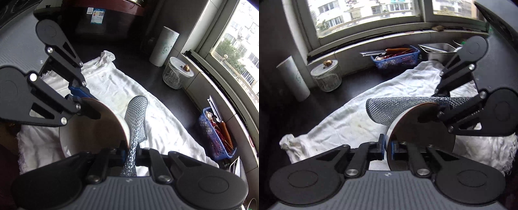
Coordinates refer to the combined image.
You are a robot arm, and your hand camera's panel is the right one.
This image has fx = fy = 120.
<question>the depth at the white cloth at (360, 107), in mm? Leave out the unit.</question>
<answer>301</answer>
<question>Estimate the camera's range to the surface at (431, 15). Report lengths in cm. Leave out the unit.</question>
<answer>41.2</answer>
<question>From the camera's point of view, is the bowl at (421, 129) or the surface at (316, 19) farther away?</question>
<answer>surface at (316, 19)</answer>
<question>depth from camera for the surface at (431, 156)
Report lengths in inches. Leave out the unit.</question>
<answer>3.1</answer>
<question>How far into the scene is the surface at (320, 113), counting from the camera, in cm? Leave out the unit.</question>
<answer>31.8</answer>
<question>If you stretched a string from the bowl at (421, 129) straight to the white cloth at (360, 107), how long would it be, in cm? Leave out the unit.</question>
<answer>17.8</answer>
